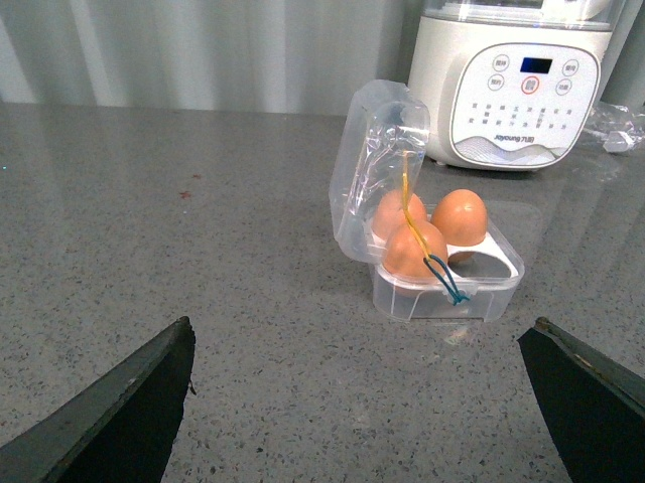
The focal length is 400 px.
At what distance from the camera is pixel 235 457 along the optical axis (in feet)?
0.596

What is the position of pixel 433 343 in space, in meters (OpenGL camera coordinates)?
(0.069, -0.059, -0.248)

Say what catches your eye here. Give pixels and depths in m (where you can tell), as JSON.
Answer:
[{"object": "white kitchen appliance", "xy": [515, 90], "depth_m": 0.426}, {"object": "yellow elastic band", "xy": [405, 195]}, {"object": "blue band", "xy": [444, 282]}]

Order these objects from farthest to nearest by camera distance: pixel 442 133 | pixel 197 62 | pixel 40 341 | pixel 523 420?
pixel 197 62 > pixel 442 133 > pixel 40 341 > pixel 523 420

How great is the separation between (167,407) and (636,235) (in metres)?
0.460

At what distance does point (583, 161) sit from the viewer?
1.892 feet

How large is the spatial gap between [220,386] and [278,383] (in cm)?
3.1

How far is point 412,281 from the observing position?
24.7 cm

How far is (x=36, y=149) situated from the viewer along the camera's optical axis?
51.1 cm

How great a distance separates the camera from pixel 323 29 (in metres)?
0.644

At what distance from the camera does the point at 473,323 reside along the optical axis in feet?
0.873

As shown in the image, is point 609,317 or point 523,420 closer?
point 523,420

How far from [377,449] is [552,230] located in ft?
1.011

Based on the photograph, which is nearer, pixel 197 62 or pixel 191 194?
pixel 191 194

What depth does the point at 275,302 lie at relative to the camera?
0.276 metres

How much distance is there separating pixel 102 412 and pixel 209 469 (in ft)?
0.428

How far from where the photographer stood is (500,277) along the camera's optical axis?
26.9cm

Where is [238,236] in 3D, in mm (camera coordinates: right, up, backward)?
(-72, 9, -349)
